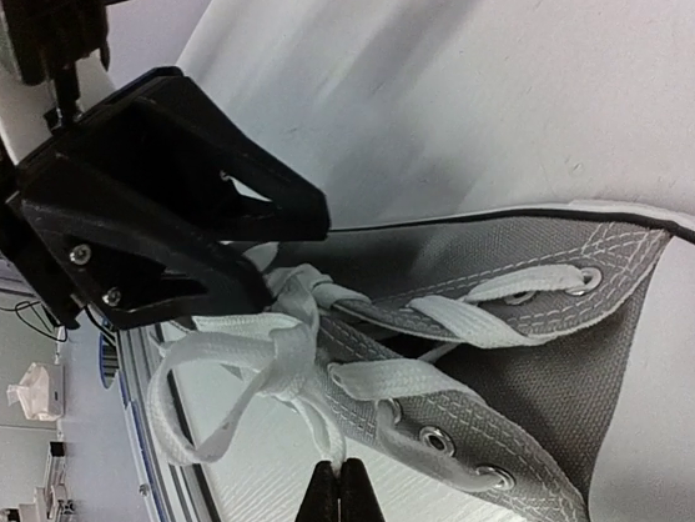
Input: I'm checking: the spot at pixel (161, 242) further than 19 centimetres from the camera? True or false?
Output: false
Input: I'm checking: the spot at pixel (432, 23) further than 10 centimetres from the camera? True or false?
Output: true
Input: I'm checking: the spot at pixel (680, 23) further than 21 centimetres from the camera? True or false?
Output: false
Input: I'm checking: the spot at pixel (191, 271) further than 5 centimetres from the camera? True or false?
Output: true
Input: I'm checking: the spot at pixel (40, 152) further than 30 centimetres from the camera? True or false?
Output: false
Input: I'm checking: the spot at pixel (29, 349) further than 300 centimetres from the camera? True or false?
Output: false
